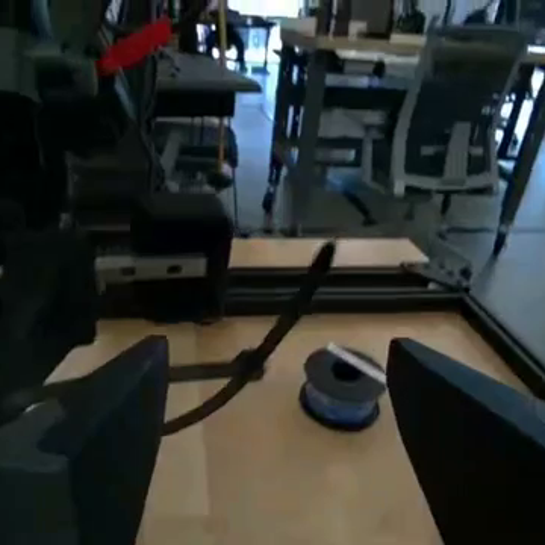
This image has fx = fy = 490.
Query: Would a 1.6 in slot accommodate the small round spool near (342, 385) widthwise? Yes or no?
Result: no
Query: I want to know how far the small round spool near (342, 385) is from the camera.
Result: 15.2 in
